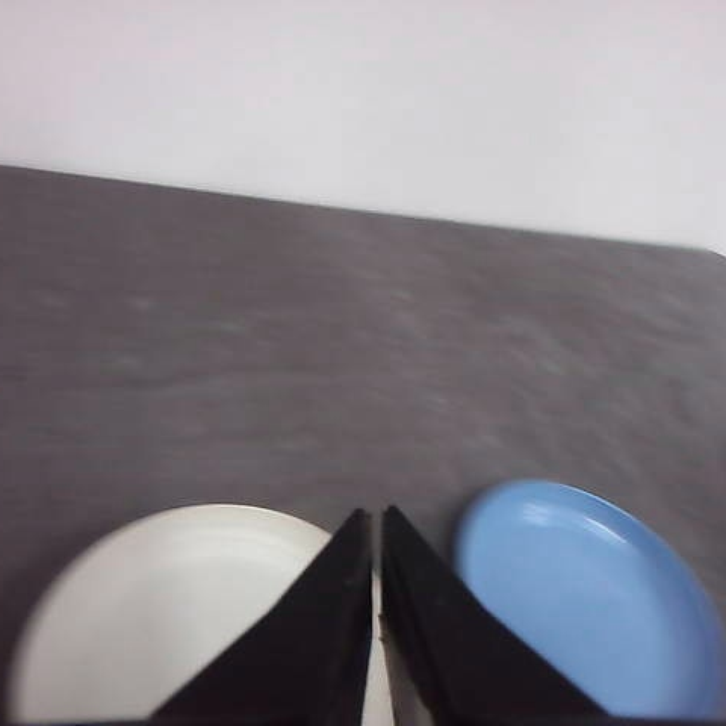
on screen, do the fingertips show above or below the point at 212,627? Above
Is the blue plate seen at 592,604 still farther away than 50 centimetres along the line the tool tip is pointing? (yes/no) No
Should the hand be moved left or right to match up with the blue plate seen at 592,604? right
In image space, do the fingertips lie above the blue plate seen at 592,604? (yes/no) Yes
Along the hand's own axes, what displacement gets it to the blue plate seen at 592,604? Right: 15.3 centimetres, down: 26.3 centimetres, forward: 29.8 centimetres
